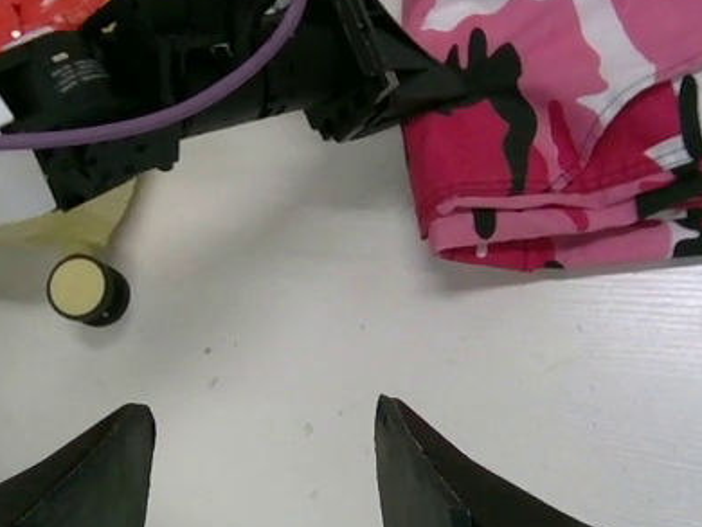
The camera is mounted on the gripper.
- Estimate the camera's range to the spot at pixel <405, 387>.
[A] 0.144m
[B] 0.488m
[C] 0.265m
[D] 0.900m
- B
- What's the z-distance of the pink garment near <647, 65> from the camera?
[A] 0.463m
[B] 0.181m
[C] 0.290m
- A
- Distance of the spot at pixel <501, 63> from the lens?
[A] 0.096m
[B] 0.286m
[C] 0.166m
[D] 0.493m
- D
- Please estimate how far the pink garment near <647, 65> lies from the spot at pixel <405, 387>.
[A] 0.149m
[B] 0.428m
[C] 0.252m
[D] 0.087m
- C
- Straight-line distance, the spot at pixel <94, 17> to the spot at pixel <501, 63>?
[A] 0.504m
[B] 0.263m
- B
